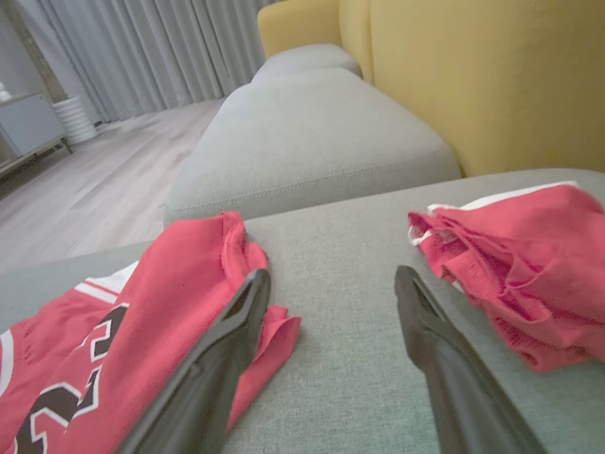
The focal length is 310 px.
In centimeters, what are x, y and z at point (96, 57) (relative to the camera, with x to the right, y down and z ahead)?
(-201.2, -165.7, 326.0)

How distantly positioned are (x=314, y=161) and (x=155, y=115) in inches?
129.19

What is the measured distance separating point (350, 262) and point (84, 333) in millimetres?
219

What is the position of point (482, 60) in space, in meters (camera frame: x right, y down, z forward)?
(0.276, -0.256, 0.470)

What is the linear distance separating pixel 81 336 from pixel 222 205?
33.3 centimetres

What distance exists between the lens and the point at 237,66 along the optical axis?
130.34 inches

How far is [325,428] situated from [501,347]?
115 millimetres

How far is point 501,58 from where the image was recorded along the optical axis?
428 mm

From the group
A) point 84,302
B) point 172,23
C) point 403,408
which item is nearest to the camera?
point 403,408

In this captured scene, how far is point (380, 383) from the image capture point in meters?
0.17

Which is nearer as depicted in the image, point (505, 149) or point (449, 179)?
point (505, 149)

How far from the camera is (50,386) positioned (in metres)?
0.19

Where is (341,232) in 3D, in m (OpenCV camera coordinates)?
(0.039, 0.006, 0.313)

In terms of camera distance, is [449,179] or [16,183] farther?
[16,183]

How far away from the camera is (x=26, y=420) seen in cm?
18.1

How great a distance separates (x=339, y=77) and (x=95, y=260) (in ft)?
3.19

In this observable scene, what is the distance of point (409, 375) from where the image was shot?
172 millimetres

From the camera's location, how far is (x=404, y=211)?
1.072 ft

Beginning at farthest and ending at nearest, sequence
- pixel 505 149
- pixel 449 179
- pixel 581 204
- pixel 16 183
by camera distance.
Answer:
pixel 16 183 → pixel 449 179 → pixel 505 149 → pixel 581 204

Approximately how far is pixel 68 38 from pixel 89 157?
1612mm

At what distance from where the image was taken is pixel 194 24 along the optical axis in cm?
313.0

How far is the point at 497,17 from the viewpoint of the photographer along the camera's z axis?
0.42 meters

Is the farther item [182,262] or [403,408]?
[182,262]
